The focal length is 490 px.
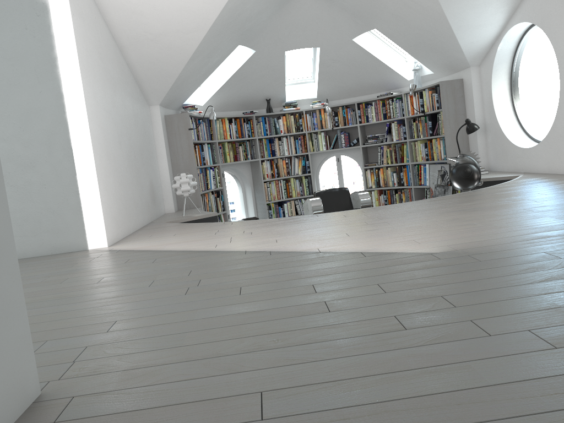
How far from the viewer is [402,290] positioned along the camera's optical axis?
1.89 meters

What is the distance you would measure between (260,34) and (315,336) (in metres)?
6.33

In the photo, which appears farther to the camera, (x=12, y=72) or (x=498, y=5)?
(x=498, y=5)

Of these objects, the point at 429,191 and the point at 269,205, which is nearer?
the point at 429,191

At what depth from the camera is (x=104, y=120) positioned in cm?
452

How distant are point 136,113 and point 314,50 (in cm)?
368

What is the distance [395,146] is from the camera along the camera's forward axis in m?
8.28

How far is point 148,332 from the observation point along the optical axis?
5.80ft

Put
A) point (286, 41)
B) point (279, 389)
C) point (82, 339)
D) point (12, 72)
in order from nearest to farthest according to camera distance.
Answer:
point (279, 389) < point (82, 339) < point (12, 72) < point (286, 41)

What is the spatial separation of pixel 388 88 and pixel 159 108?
404cm

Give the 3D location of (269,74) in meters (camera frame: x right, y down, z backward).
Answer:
(-0.22, -2.05, -8.14)

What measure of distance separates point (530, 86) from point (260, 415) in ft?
107

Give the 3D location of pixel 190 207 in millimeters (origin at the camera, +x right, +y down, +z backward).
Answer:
(-1318, 151, -7017)

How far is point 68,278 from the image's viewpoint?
2988 mm

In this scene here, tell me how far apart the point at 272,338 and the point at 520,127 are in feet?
19.6

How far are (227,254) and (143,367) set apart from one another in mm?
1642

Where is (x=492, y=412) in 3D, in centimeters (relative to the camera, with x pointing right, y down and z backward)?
(43, 44, -99)

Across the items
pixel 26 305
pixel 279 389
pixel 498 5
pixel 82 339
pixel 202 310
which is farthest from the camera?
pixel 498 5

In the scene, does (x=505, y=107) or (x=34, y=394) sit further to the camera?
(x=505, y=107)

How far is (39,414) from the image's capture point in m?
1.24

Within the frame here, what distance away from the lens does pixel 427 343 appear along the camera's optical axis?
137cm

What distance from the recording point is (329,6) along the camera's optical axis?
6997 mm

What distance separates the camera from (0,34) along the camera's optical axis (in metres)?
3.96
